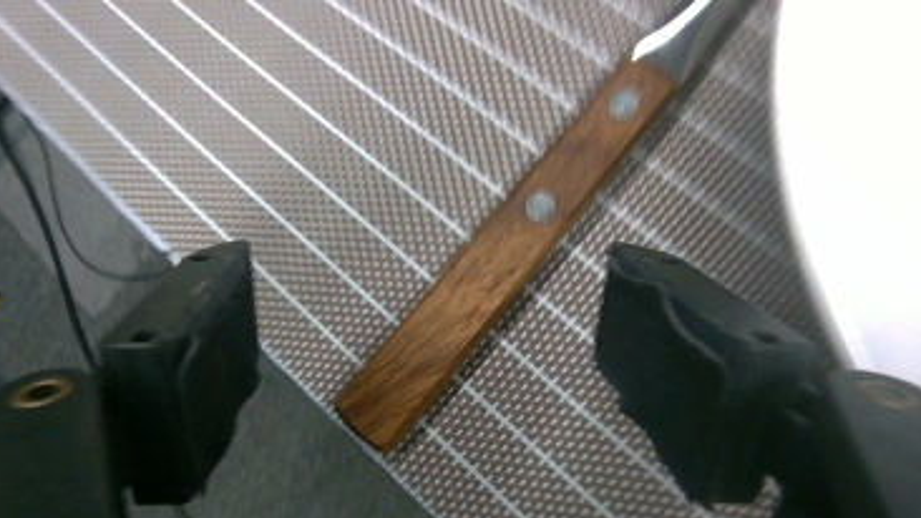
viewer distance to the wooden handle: 116 millimetres
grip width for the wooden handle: 14 millimetres
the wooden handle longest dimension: 100 millimetres
